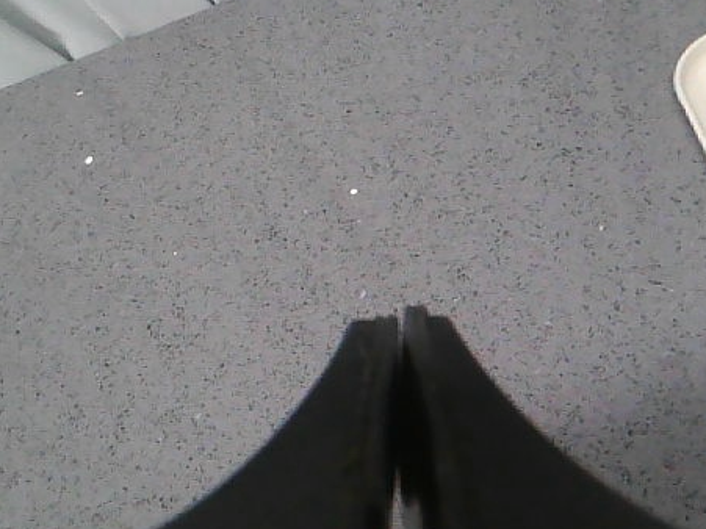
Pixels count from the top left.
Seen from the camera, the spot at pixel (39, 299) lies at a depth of 55.9 cm.
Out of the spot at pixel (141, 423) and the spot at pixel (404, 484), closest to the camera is the spot at pixel (404, 484).
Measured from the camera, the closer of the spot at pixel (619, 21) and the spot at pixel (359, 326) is the spot at pixel (359, 326).
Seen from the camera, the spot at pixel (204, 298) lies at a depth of 50.2 cm.
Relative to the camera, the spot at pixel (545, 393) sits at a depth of 39.3 cm.
